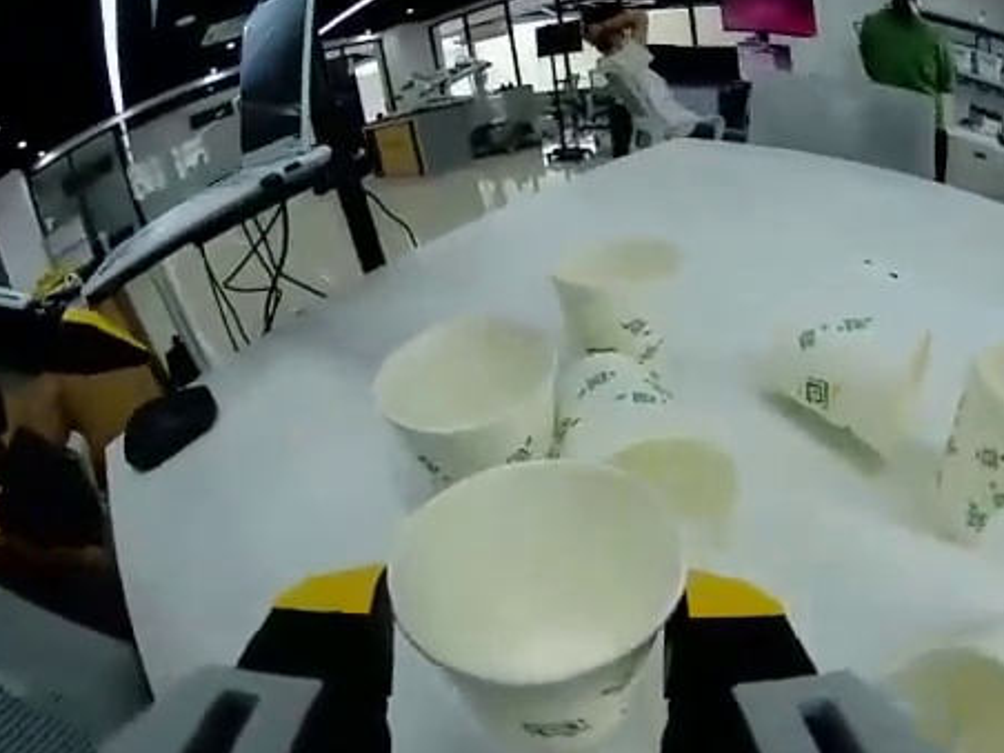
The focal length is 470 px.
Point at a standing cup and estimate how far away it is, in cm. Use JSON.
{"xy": [469, 396], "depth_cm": 19.0}
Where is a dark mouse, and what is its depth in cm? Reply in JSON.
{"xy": [169, 423], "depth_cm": 28.9}
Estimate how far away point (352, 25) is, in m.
4.865
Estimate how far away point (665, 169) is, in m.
0.735
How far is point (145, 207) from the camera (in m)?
3.882
